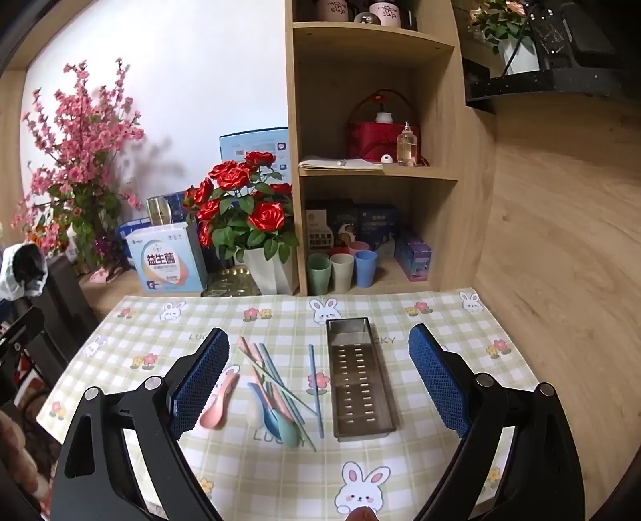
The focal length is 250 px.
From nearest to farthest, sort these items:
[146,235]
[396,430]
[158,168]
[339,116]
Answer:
[396,430], [146,235], [339,116], [158,168]

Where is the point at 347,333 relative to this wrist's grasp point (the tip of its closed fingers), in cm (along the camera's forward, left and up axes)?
(43.0, -7.1, -12.0)

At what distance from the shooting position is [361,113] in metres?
0.711

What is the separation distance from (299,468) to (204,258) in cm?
75.3

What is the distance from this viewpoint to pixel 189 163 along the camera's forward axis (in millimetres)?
847

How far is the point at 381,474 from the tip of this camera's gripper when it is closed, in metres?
0.323

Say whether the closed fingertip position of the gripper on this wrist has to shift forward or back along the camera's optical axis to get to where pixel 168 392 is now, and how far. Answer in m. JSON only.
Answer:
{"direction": "back", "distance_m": 0.064}

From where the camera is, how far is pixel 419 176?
0.533 metres

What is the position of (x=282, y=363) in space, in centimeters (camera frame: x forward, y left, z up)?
(48.8, 7.1, -20.3)

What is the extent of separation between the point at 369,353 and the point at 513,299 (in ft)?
1.324

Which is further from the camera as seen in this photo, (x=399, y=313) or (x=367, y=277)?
(x=367, y=277)

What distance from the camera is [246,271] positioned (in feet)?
2.947

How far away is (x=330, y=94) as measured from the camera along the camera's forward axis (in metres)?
0.714

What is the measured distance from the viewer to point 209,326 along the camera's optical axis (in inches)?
23.37

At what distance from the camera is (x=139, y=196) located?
895 millimetres

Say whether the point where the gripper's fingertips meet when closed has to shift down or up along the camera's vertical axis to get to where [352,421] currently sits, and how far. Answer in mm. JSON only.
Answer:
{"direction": "down", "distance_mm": 228}

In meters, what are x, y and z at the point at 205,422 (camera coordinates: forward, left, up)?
(0.348, 0.199, -0.281)

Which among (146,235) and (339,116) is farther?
(339,116)

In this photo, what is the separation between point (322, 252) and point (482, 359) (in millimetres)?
599

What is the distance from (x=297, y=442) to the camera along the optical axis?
0.326 meters

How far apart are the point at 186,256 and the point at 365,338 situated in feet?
1.947

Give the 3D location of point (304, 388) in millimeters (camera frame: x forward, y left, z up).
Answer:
(428, 23, -232)

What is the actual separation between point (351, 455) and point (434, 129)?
824mm

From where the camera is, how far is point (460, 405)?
0.062m

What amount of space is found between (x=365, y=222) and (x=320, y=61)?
599 millimetres

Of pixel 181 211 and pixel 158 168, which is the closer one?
pixel 181 211

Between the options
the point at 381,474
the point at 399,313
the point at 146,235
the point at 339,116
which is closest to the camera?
the point at 381,474
